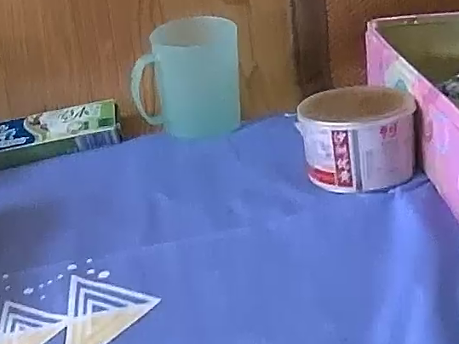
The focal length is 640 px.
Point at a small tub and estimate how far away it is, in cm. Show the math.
Location: (358, 138)
Endpoints: (302, 141), (416, 136)
Apparent size = sqrt((416 - 302)^2 + (141 - 136)^2) = 114 px
Actual size: about 8.2 cm
Depth = focal length * actual size / apparent size = 640 * 8.2 / 114 = 46.0 cm
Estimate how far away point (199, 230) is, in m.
0.432
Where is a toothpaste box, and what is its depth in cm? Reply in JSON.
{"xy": [26, 134], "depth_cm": 59.3}
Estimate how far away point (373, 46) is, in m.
0.551
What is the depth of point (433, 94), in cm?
41.1
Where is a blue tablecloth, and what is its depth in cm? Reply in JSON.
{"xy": [333, 317], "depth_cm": 33.8}
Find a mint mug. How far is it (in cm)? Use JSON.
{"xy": [192, 76], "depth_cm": 55.5}
